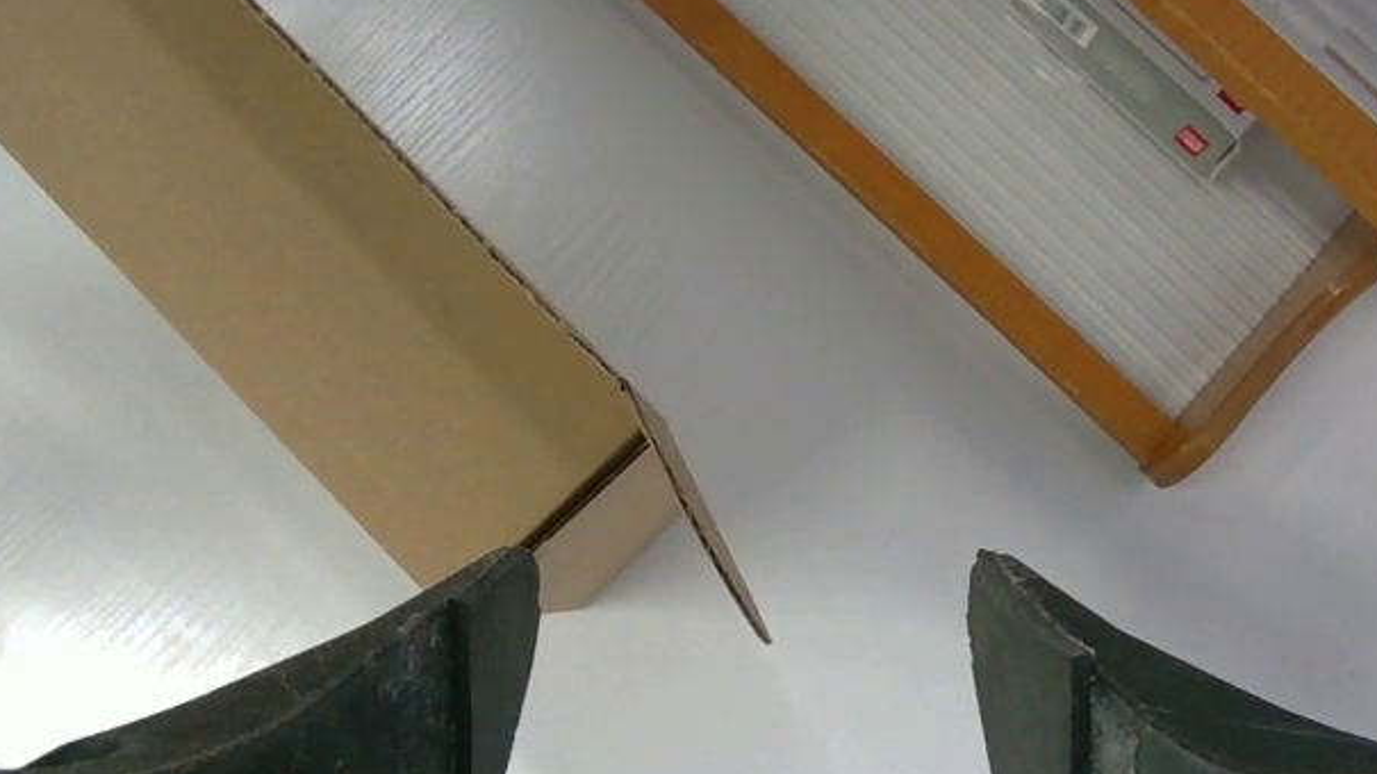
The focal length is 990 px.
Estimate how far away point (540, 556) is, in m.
0.217
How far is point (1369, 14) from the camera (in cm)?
28.1
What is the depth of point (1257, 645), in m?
0.405
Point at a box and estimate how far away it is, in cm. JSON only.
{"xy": [372, 328], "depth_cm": 21.0}
